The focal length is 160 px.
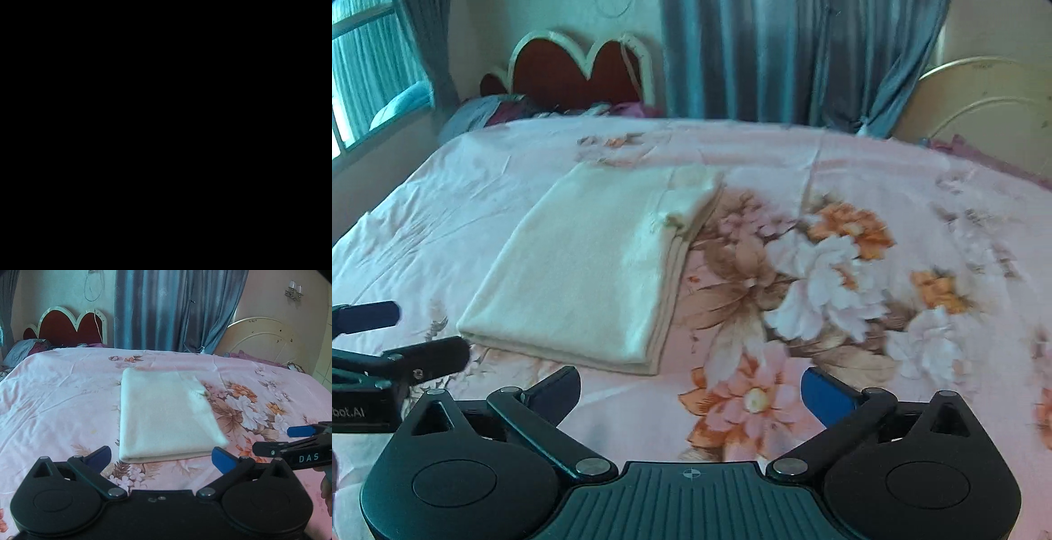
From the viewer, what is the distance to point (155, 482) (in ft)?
0.661

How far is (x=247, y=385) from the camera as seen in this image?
1.532 ft

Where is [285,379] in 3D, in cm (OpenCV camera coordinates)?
(60.4, -15.7, 57.4)

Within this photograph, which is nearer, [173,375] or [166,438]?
[166,438]

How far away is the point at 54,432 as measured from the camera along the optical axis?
252 mm

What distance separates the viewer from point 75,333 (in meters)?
1.457

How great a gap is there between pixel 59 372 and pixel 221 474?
0.548 meters

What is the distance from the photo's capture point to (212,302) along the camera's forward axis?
1.287 m

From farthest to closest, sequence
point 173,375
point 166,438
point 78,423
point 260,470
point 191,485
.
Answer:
point 173,375 > point 78,423 > point 166,438 > point 191,485 > point 260,470

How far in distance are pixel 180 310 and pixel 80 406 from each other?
1491 millimetres

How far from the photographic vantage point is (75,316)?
136.9 centimetres

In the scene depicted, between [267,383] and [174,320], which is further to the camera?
[174,320]

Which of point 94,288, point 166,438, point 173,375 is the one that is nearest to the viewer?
point 166,438

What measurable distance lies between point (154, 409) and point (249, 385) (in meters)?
0.374

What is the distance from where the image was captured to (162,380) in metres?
0.364

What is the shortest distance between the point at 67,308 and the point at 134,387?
1880 millimetres

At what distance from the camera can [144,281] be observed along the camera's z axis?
1.145 meters

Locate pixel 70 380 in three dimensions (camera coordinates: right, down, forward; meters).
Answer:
(-0.275, -0.092, 0.402)

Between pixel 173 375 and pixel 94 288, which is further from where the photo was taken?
pixel 94 288

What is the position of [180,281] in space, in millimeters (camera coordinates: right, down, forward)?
(175, -1275, 1126)

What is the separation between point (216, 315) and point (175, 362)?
1333 mm

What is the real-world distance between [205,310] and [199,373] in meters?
1.317

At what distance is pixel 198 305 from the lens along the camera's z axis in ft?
4.318
